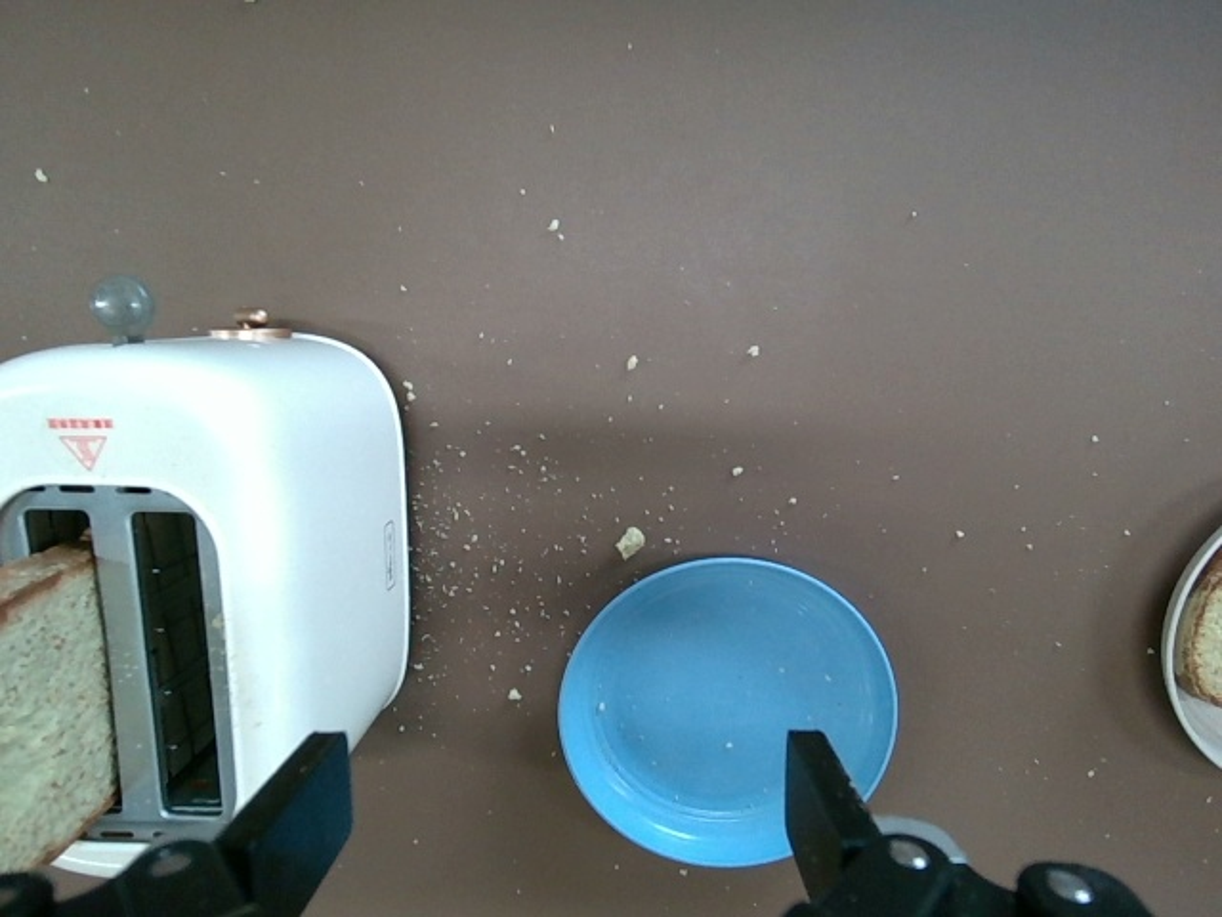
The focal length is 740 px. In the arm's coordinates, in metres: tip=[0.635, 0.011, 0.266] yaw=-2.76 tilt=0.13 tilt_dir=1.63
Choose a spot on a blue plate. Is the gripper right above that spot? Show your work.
Blue plate: at (722, 654)
Where the gripper would land: (618, 476)
Error right in the image ≈ 0.060 m
Error up in the image ≈ -0.108 m
Image right, in the arm's axes = (cos(yaw), sin(yaw)) = (cos(-2.76), sin(-2.76)) = (-0.928, -0.372)
Image up, in the arm's axes = (-sin(yaw), cos(yaw)) = (0.372, -0.928)
Move = error right × image right + error up × image up = 0.060 × (-0.928, -0.372) + (-0.108) × (0.372, -0.928) = (-0.096, 0.078) m
Goal = tip + move = (0.635, 0.011) + (-0.096, 0.078) = (0.539, 0.089) m
Length of the move = √((-0.096)² + 0.078²) = 0.124 m
Lined up (within 0.02 m)? 0.124 ≥ 0.02, so no
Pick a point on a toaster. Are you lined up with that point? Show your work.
Toaster: at (222, 463)
Where the gripper would land: (618, 476)
Error right in the image ≈ -0.139 m
Error up in the image ≈ 0.043 m
Image right, in the arm's axes = (cos(yaw), sin(yaw)) = (cos(-2.76), sin(-2.76)) = (-0.928, -0.372)
Image up, in the arm's axes = (-sin(yaw), cos(yaw)) = (0.372, -0.928)
Move = error right × image right + error up × image up = -0.139 × (-0.928, -0.372) + 0.043 × (0.372, -0.928) = (0.145, 0.012) m
Goal = tip + move = (0.635, 0.011) + (0.145, 0.012) = (0.780, 0.023) m
Length of the move = √(0.145² + 0.012²) = 0.145 m
Lined up (within 0.02 m)? 0.145 ≥ 0.02, so no
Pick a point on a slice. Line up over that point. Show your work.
Slice: at (58, 734)
Where the gripper would land: (618, 476)
Error right in the image ≈ -0.201 m
Error up in the image ≈ -0.054 m
Image right, in the arm's axes = (cos(yaw), sin(yaw)) = (cos(-2.76), sin(-2.76)) = (-0.928, -0.372)
Image up, in the arm's axes = (-sin(yaw), cos(yaw)) = (0.372, -0.928)
Move = error right × image right + error up × image up = -0.201 × (-0.928, -0.372) + (-0.054) × (0.372, -0.928) = (0.166, 0.125) m
Goal = tip + move = (0.635, 0.011) + (0.166, 0.125) = (0.801, 0.136) m
Length of the move = √(0.166² + 0.125²) = 0.208 m
Already lined up (within 0.02 m)? 0.208 ≥ 0.02, so no
